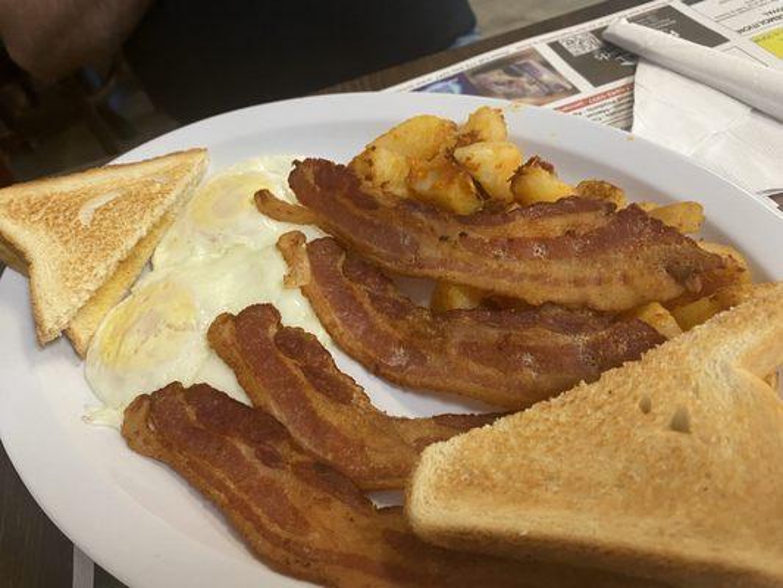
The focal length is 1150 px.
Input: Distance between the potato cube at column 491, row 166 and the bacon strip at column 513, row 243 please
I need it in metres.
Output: 0.035
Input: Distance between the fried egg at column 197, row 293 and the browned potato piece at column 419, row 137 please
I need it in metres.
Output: 0.104
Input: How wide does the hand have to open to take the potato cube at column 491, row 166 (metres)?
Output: 0.024
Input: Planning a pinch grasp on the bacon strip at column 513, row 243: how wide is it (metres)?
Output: 0.030
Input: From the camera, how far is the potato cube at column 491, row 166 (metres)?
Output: 0.421
